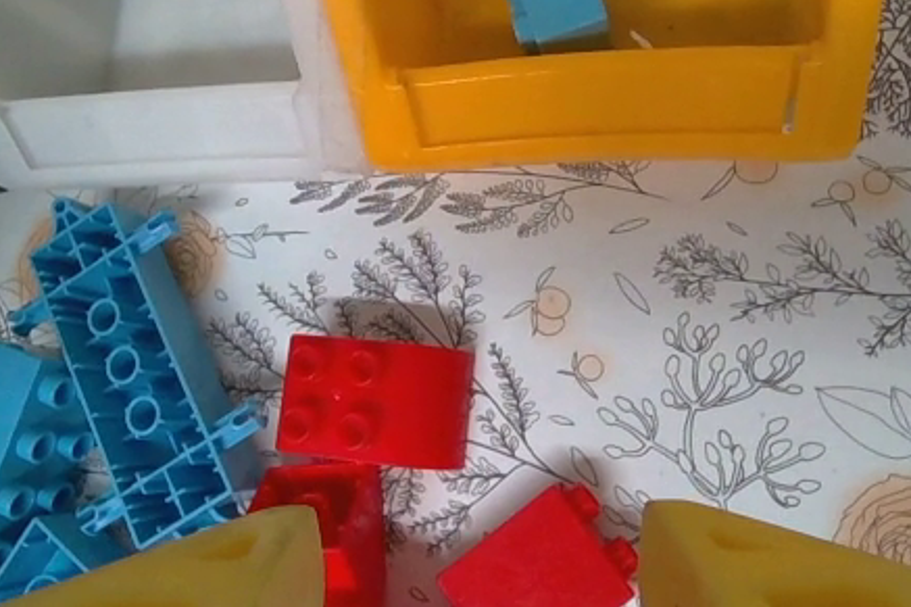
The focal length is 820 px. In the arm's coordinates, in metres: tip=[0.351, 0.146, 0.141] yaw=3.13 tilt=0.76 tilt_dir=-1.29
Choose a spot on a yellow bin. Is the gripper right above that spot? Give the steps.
Yellow bin: at (601, 107)
Where the gripper would land: (599, 500)
Offset right in the picture ≈ 0.009 m
Offset up in the picture ≈ 0.092 m
Picture right, in the arm's axes = (cos(yaw), sin(yaw)) = (cos(3.13), sin(3.13)) = (-1.000, 0.012)
Picture up, in the arm's axes = (-sin(yaw), cos(yaw)) = (-0.012, -1.000)
Move = offset right × picture right + offset up × picture up = 0.009 × (-1.000, 0.012) + 0.092 × (-0.012, -1.000) = (-0.010, -0.092) m
New position = tip + move = (0.351, 0.146) + (-0.010, -0.092) = (0.341, 0.054) m
Length of the move = √((-0.010)² + (-0.092)²) = 0.093 m
Lined up (within 0.02 m)? 0.093 ≥ 0.02, so no
